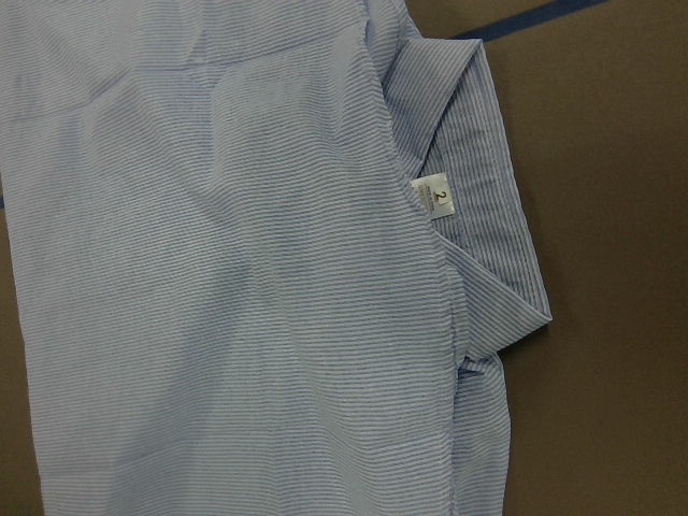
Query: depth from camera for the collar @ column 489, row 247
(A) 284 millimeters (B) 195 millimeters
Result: A
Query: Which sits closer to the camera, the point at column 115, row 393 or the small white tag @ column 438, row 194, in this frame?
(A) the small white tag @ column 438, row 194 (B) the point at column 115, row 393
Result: A
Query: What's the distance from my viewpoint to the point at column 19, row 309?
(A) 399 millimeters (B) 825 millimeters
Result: A
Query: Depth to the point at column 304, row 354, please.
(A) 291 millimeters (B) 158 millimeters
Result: A
